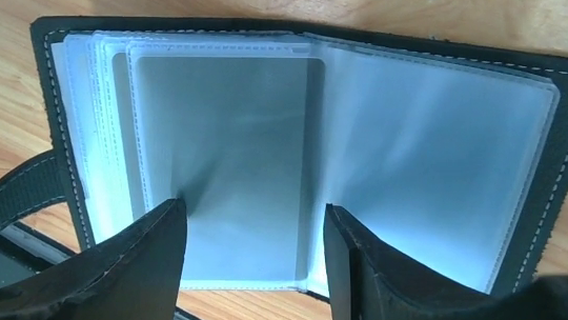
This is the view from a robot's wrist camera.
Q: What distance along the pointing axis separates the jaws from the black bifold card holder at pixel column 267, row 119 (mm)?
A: 12 mm.
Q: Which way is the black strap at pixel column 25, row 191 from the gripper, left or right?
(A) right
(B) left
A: (B)
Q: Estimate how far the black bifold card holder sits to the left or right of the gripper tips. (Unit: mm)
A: Right 5 mm.
